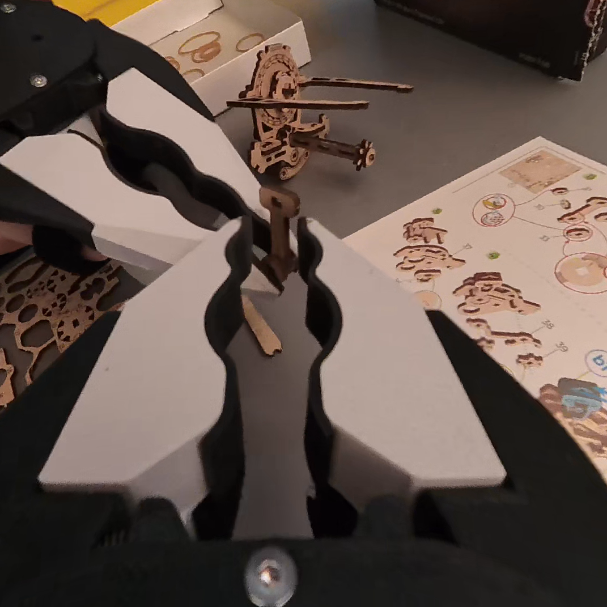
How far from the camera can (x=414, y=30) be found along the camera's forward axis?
13.49 inches

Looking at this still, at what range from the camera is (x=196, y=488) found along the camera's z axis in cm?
7.4

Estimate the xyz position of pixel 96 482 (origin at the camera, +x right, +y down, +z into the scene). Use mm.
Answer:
(-29, 24, 65)

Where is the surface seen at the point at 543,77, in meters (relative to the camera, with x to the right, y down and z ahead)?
(0.148, -0.143, 0.281)

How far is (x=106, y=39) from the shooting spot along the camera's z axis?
0.172 meters

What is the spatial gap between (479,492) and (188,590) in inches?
1.56

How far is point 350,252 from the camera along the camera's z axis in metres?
0.114

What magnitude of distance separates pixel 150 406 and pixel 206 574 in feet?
0.097

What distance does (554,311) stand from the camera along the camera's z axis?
0.615 feet

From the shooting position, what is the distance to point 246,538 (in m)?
0.184

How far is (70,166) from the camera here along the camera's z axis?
0.476ft

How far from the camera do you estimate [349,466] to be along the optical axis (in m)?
0.073

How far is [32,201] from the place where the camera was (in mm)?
137

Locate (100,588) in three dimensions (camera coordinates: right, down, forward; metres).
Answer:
(-0.022, 0.030, 0.051)
